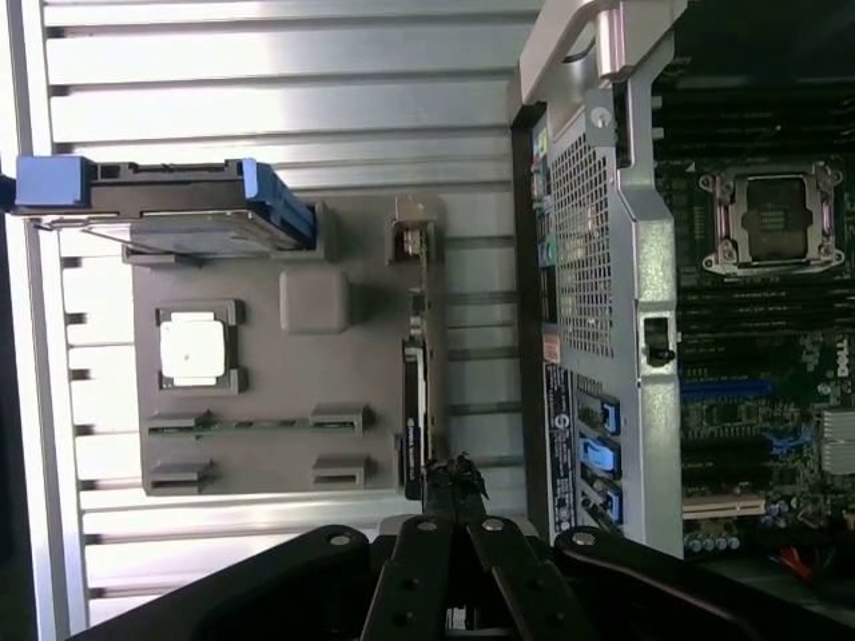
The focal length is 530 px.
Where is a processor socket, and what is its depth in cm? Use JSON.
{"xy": [776, 207], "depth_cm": 36.0}
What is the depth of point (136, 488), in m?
0.379
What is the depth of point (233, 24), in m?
0.368
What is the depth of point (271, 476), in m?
0.373
